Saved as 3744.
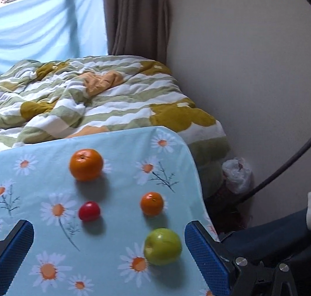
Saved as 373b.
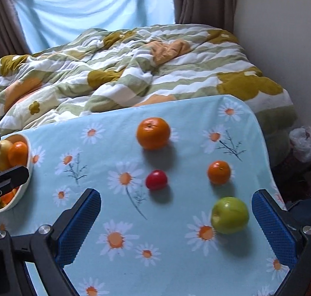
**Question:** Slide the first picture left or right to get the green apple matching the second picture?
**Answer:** right

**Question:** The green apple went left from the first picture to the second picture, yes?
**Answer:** no

